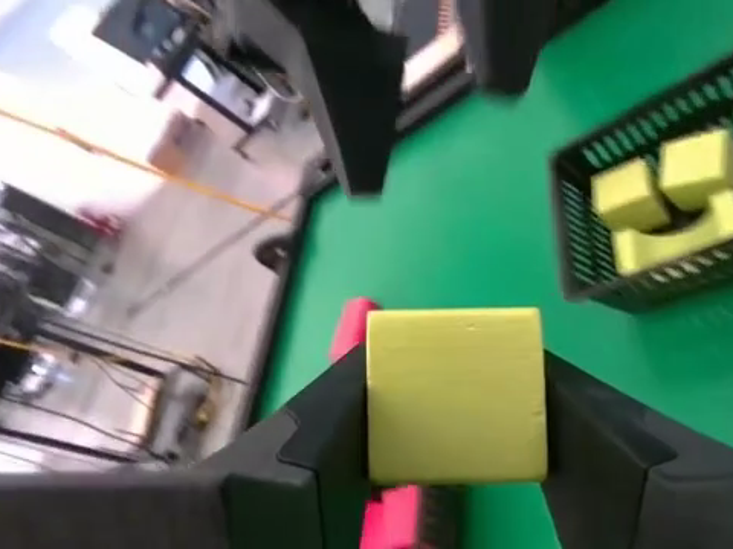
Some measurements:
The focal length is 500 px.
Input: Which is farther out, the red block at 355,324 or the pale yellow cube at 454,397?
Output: Probably the red block.
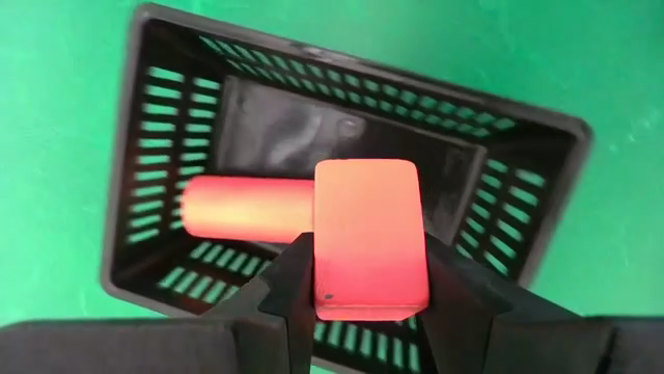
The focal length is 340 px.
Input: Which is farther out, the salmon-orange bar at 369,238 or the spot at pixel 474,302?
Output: Probably the salmon-orange bar at 369,238.
